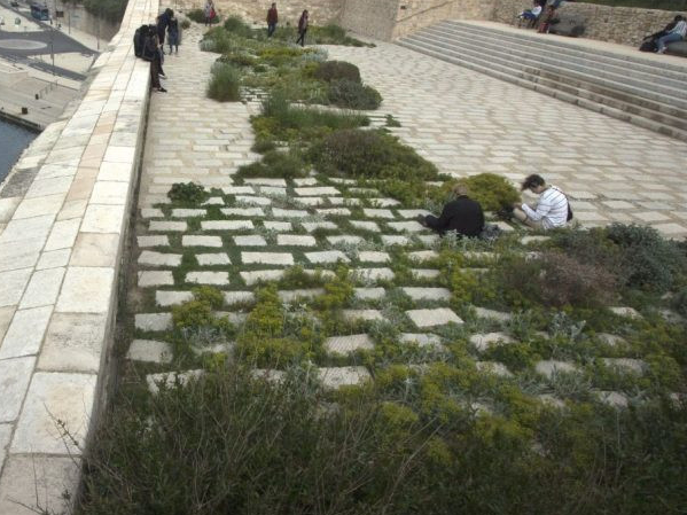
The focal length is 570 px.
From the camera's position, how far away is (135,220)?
5.83m

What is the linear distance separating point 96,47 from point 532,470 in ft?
214

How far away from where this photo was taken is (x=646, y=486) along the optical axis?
244 centimetres

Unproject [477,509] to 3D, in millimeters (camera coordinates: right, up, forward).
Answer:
(540, -1016, 2245)

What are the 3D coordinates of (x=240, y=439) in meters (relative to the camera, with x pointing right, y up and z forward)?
(-0.42, -0.74, 2.27)

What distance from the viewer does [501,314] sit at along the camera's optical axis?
4689 millimetres

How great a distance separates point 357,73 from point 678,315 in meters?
10.6

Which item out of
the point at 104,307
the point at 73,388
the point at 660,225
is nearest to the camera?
the point at 73,388

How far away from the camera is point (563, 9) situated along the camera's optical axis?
21.1 m

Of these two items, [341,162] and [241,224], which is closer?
[241,224]

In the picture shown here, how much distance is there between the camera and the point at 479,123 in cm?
1170

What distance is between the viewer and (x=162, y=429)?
2443mm

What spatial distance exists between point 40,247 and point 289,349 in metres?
1.99

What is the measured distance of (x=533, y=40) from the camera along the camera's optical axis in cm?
1867

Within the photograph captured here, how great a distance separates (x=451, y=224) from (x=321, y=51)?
45.7 feet

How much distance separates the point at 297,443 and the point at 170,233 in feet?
12.1

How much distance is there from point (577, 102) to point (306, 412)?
14.4m

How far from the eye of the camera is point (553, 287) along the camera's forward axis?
15.9ft

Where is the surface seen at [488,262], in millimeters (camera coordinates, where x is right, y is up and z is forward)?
(1418, -47, 5565)

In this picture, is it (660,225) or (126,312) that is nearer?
(126,312)

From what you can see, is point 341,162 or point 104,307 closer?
point 104,307

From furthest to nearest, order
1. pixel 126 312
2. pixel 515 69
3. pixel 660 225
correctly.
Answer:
pixel 515 69, pixel 660 225, pixel 126 312

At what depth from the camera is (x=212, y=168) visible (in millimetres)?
7674
